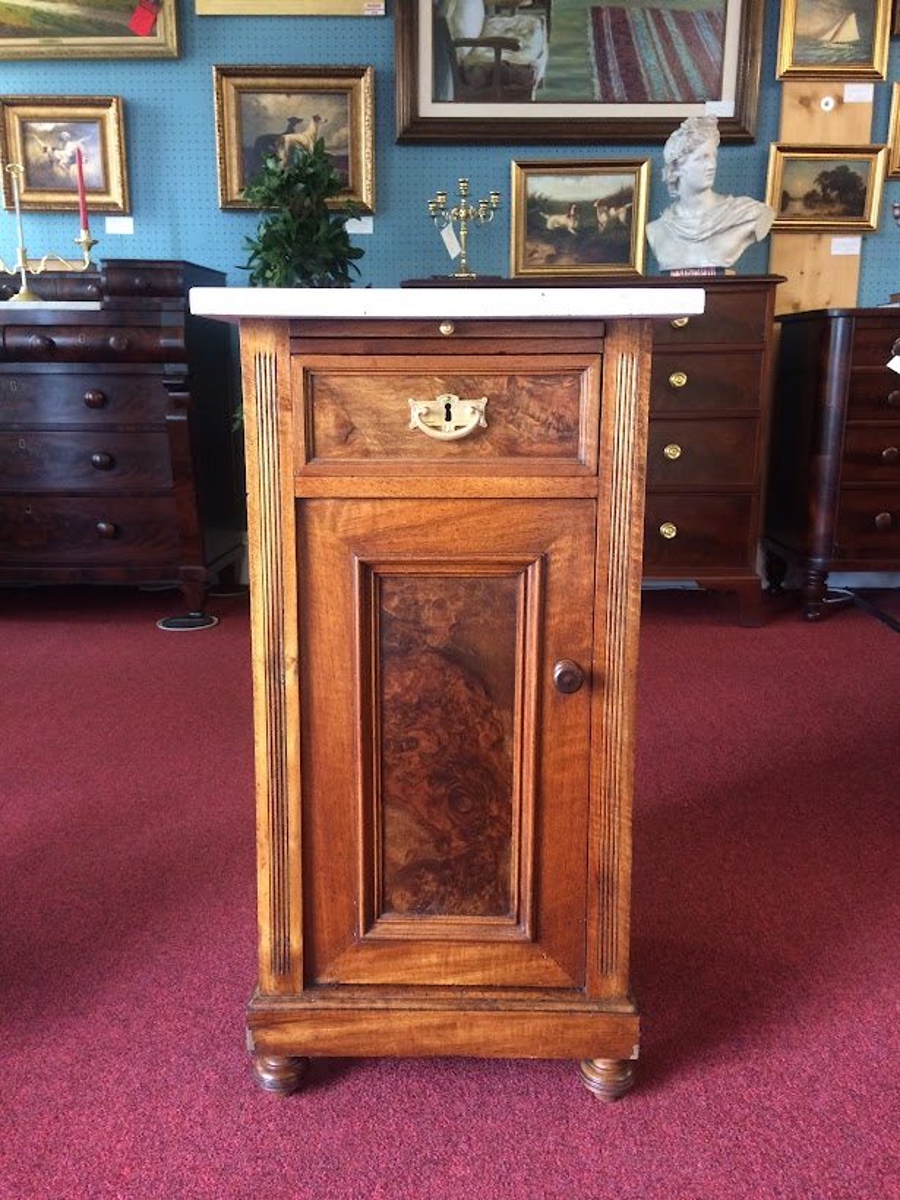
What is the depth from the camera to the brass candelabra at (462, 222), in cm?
368.9
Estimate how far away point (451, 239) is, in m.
3.879
